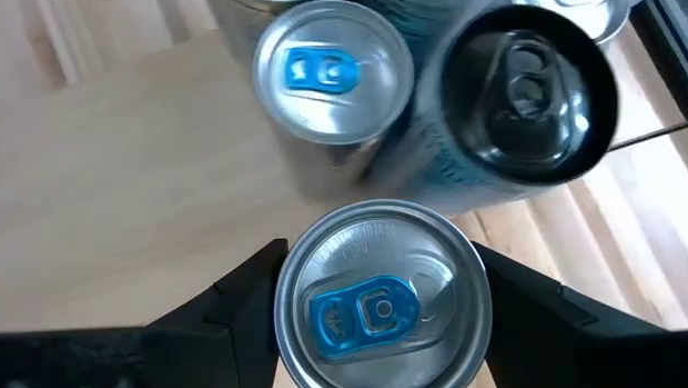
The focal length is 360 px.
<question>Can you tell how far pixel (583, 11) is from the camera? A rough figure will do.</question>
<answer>about 15 cm</answer>
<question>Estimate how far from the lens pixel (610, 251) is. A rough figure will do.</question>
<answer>about 31 cm</answer>
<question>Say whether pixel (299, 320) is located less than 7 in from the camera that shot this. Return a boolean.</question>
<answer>true</answer>
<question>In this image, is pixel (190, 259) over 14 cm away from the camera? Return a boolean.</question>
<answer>true</answer>
